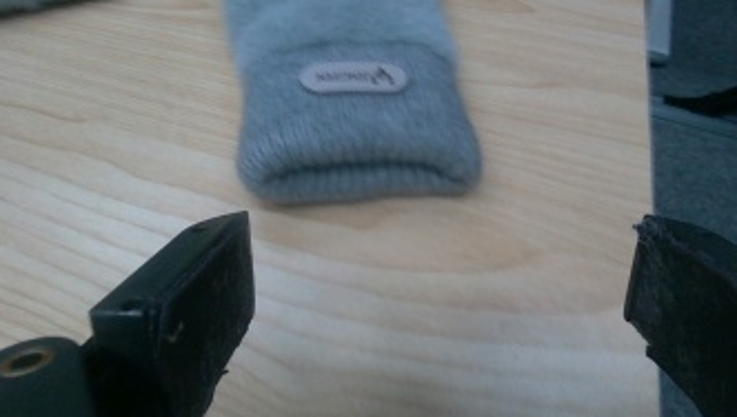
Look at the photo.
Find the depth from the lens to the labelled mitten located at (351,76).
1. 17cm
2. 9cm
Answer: 1
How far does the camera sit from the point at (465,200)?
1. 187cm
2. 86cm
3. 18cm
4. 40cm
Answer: 3
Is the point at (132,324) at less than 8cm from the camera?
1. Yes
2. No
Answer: 1
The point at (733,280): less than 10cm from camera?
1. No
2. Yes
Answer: 2
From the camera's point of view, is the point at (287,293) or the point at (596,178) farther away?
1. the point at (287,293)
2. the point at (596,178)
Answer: 2
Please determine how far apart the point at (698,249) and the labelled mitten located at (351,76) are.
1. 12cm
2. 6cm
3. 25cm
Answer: 1
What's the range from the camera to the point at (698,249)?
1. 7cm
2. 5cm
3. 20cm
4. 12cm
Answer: 1
